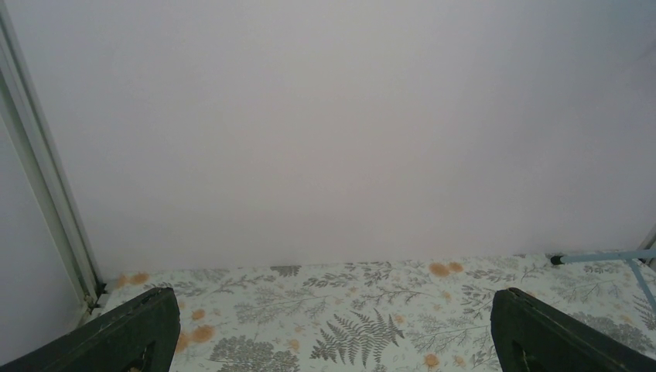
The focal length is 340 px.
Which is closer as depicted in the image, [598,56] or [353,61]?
[353,61]

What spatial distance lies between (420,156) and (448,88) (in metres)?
0.119

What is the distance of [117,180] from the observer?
51.1 centimetres

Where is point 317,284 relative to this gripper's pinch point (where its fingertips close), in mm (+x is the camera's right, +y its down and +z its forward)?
(-24, 149, 524)

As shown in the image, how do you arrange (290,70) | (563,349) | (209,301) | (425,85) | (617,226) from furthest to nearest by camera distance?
(617,226), (209,301), (425,85), (290,70), (563,349)

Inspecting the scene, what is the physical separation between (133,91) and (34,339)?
370 millimetres

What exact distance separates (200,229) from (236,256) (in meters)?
0.087

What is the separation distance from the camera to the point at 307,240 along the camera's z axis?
0.632 meters

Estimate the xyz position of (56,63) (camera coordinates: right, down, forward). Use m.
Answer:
(-0.346, -0.154, 0.419)

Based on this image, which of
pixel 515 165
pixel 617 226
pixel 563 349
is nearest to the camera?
pixel 563 349

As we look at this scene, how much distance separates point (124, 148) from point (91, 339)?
0.501 m

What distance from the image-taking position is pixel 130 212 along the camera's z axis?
0.544 meters

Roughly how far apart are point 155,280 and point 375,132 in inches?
18.16

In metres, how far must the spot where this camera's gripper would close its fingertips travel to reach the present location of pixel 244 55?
0.425

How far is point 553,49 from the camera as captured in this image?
50.5 cm

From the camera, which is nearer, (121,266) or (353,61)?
(353,61)

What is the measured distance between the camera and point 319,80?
0.479 m

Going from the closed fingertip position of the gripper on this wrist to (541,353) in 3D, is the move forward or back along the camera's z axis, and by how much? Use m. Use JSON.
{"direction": "back", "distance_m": 0.022}

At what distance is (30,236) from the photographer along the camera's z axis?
1.491ft

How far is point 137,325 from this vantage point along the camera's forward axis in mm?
77

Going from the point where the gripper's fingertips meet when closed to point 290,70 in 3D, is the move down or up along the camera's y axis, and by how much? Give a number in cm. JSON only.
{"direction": "up", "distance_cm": 19.4}

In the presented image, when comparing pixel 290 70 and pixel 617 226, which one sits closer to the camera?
pixel 290 70

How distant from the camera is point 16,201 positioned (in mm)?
430

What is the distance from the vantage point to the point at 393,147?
55.5cm

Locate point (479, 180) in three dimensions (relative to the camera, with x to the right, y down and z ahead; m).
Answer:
(0.277, -0.009, 0.617)

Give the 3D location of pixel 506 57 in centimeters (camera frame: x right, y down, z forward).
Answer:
(26.7, -19.2, 50.1)

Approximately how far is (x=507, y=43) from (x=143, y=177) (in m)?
0.585
